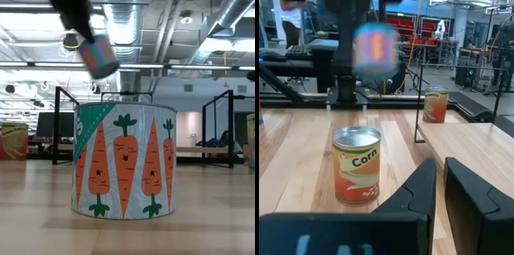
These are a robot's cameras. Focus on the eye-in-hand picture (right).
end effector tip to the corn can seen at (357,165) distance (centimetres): 21.7
